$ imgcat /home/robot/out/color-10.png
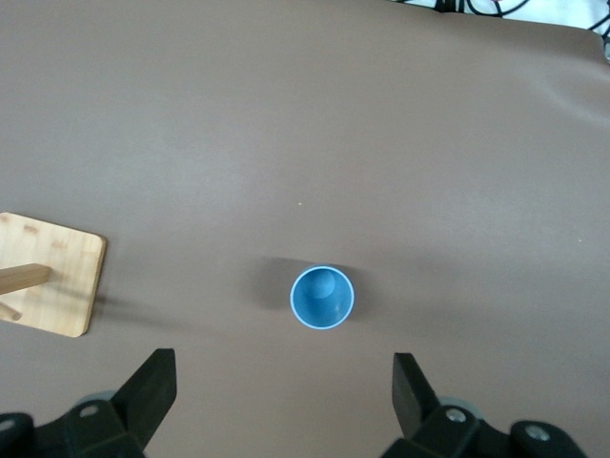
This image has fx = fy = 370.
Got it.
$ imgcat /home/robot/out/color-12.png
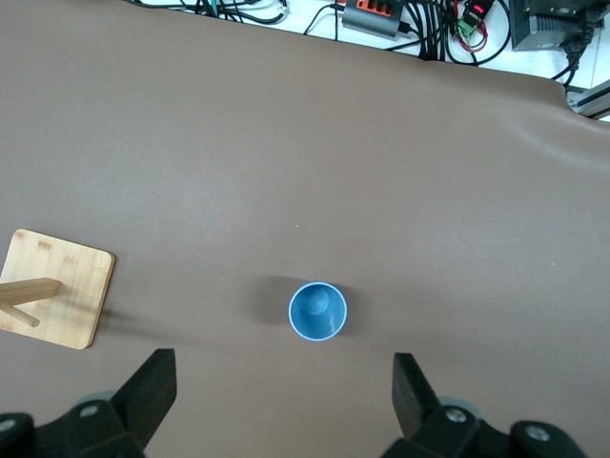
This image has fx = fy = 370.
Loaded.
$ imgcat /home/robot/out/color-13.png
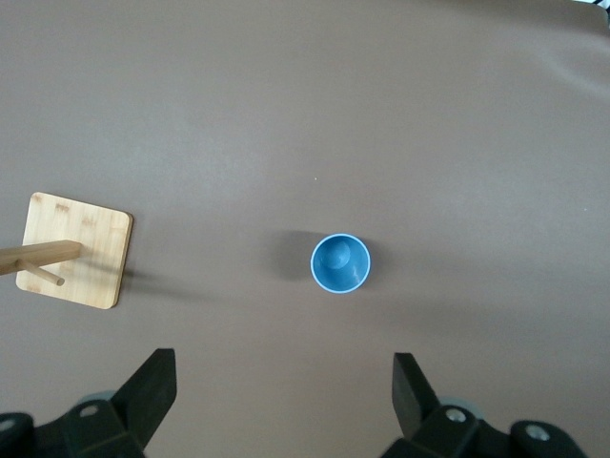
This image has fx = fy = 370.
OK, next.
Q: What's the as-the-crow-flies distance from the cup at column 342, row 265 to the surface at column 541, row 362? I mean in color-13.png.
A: 369mm.
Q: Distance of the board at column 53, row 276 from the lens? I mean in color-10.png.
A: 552mm.
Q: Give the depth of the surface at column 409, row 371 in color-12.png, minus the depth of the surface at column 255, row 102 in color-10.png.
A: -418mm.
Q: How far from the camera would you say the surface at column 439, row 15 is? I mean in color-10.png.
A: 546mm.
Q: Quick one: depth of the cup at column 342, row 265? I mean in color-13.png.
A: 587mm.
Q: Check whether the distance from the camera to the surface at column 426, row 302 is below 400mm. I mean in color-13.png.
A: No.
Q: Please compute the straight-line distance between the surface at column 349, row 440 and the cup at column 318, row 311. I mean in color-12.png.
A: 216mm.
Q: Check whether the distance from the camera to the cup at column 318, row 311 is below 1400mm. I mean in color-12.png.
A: Yes.
